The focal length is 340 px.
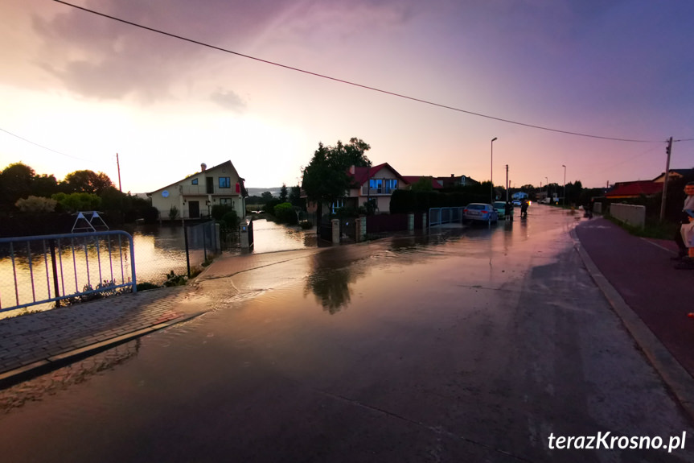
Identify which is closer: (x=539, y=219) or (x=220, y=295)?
(x=220, y=295)

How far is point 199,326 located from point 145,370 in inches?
57.3

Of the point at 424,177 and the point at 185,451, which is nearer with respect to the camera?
the point at 185,451

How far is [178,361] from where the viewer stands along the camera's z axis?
4.34 meters

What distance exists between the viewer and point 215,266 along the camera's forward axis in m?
11.0

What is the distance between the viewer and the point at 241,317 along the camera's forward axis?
5949 millimetres

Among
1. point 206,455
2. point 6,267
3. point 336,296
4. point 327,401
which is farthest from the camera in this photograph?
point 6,267

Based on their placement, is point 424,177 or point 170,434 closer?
point 170,434

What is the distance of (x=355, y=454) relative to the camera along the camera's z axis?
2639mm

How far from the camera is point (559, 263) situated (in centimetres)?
1055

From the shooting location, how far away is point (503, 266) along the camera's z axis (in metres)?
10.2

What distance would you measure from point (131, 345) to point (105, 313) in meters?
1.58

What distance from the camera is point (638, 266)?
9.54 metres

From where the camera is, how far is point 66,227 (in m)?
26.4

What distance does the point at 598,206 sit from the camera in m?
46.0

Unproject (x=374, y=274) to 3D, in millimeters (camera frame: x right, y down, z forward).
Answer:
(760, 1185, 9383)

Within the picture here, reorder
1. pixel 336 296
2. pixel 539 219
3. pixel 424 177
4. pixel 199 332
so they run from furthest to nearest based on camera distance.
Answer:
pixel 424 177, pixel 539 219, pixel 336 296, pixel 199 332

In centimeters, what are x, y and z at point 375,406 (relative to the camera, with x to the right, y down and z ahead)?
(27, 169, 327)

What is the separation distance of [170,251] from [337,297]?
1215cm

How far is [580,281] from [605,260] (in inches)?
142

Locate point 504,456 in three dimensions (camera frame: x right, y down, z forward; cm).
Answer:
(121, 172, 259)

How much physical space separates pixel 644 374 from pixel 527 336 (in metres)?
1.32

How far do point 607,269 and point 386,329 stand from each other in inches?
310
